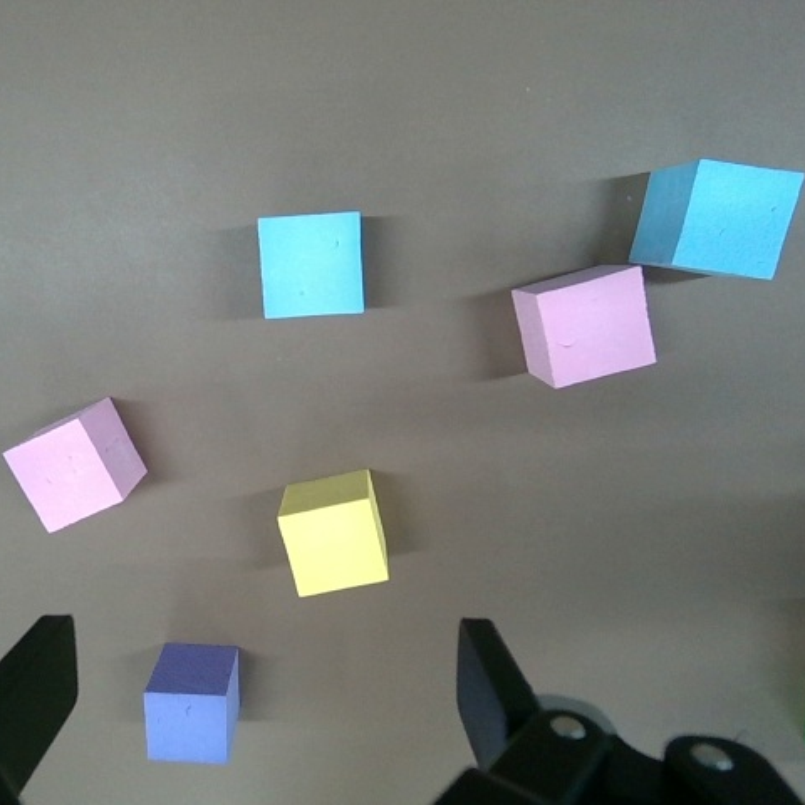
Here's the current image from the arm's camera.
For the pink block at (79, 465) to stay on its side of the gripper but get farther away, must it move left or right in the camera's view? Answer: left
Which way would a fan aimed from the pink block at (79, 465) at the light blue block at (311, 252) push the air, left or right as seen by the camera? Answer: right
